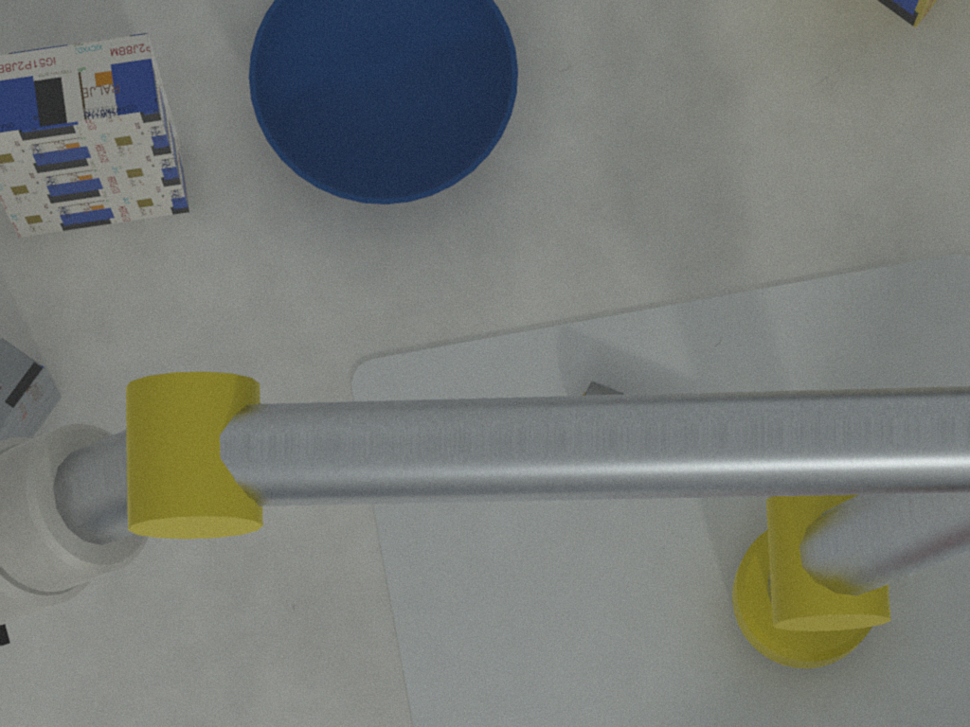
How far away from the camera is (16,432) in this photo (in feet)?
5.602

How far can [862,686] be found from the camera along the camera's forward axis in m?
1.719

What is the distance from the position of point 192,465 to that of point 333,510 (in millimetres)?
360

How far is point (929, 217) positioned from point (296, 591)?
374 mm

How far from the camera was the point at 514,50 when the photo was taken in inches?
68.89

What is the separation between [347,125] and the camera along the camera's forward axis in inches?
69.96

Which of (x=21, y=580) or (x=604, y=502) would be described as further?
(x=604, y=502)

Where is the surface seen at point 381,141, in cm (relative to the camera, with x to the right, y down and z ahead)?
(-5.3, -11.4, 177.5)

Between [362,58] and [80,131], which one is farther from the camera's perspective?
[362,58]

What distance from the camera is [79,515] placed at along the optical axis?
4.718ft

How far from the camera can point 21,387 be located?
1.678 m

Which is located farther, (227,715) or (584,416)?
(227,715)

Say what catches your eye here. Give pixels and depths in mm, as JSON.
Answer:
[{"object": "bowl", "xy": [383, 92], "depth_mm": 1781}]

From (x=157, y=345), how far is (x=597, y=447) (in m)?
0.455

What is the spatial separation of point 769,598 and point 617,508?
0.095 metres

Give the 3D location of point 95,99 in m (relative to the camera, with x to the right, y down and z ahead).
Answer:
(-0.179, -0.121, 1.594)

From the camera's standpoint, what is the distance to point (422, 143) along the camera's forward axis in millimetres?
1775

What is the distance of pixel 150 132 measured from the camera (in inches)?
63.94
